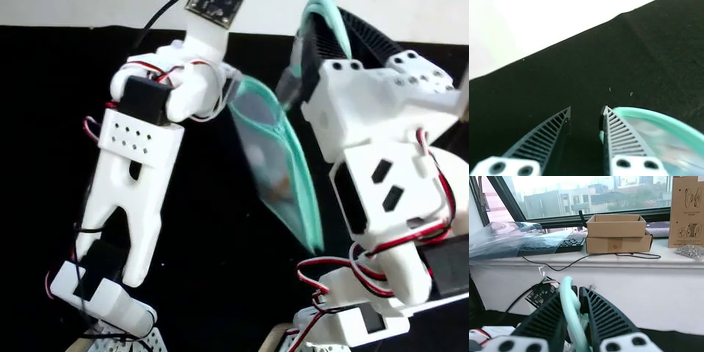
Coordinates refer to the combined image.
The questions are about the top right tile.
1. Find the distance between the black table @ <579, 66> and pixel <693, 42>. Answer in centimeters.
24.6
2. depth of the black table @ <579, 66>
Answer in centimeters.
35.2
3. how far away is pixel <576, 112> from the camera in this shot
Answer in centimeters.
31.9
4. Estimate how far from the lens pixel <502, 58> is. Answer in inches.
14.7
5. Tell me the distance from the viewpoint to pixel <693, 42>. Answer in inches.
14.0
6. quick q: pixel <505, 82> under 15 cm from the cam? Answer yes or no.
No
